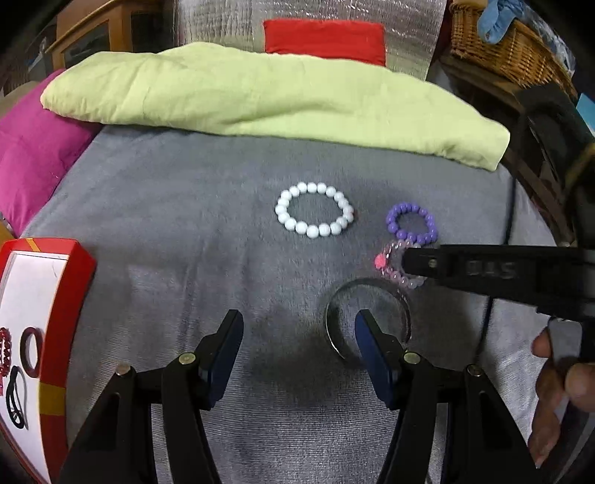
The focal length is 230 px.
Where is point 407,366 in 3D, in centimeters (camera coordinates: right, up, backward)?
(4.0, -4.0, -6.9)

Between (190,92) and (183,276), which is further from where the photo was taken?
(190,92)

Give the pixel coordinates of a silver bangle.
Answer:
[329,325]

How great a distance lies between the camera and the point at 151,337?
0.12 metres

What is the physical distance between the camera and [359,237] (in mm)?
180

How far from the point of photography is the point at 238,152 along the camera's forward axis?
0.24 m

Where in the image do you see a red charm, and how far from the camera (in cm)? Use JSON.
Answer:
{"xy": [380, 261], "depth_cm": 16.2}

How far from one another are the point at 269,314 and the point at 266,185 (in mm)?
125

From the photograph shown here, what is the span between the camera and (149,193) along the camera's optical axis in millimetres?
197

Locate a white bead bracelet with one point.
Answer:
(314, 215)

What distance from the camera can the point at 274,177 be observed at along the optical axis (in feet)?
0.71

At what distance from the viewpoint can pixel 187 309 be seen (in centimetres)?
13.7

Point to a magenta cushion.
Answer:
(34,160)

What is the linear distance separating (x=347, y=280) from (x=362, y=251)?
3.0cm

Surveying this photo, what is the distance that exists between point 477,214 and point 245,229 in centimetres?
27.9

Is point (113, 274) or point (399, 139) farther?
point (399, 139)

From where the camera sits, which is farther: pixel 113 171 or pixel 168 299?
pixel 113 171

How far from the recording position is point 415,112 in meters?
0.27

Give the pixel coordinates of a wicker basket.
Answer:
(510, 48)

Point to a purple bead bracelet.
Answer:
[411,222]

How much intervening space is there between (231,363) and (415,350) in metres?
0.12

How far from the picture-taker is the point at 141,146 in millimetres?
248

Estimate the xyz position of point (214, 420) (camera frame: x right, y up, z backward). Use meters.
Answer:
(-0.046, -0.092, -0.098)
